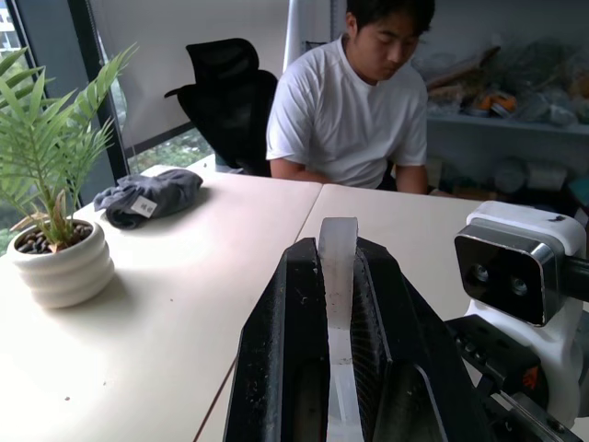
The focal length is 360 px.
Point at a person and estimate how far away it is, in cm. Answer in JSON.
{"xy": [350, 100], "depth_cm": 95.8}
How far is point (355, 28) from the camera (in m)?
0.818
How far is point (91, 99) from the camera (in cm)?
35.9
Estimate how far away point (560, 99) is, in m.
1.276
